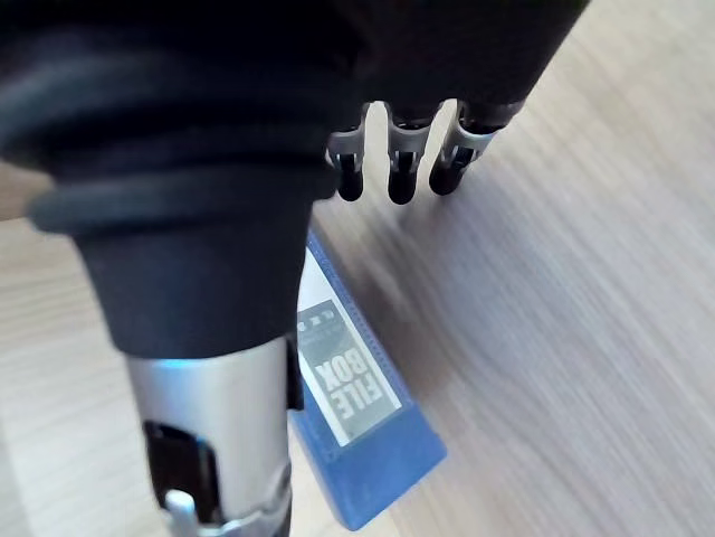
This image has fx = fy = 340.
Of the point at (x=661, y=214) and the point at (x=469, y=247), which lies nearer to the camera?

The point at (x=661, y=214).

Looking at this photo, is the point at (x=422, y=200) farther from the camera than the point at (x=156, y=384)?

Yes

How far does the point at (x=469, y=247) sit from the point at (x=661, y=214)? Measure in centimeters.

Somewhere around 6.9cm.

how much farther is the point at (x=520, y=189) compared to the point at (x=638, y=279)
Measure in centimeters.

The gap is 2.1cm.

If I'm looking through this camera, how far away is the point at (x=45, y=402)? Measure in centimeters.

Approximately 25.1cm.

